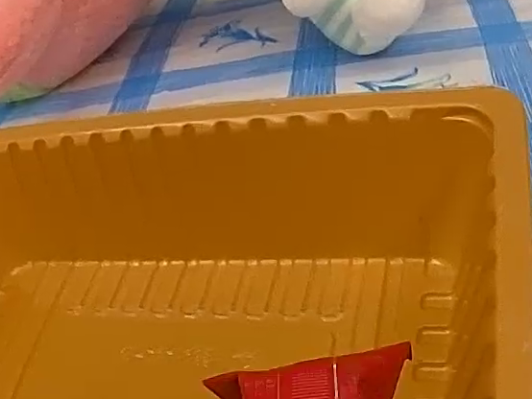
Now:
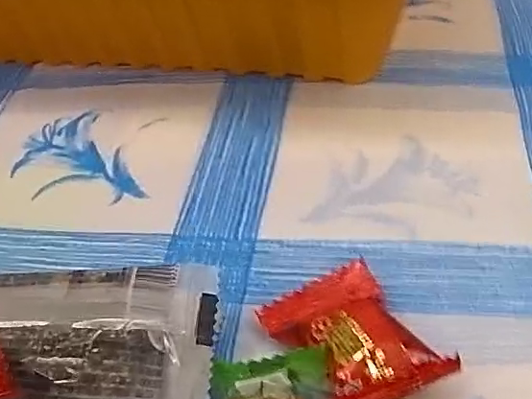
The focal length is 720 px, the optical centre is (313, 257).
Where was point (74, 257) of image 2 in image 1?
out of view
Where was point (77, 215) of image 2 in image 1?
out of view
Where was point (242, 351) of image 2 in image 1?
out of view
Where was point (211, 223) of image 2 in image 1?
out of view
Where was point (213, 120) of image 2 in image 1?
out of view
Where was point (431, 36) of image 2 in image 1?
out of view
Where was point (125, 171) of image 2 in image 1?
out of view
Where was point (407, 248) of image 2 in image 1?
out of view
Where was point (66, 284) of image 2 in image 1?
out of view
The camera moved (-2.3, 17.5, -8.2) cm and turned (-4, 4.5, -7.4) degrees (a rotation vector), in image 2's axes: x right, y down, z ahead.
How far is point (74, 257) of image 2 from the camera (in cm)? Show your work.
Same point in image 1: out of view, so can't triangulate
Estimated depth ≈ 22.0 cm
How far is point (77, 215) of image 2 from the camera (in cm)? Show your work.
Same point in image 1: out of view, so can't triangulate
Estimated depth ≈ 23.4 cm
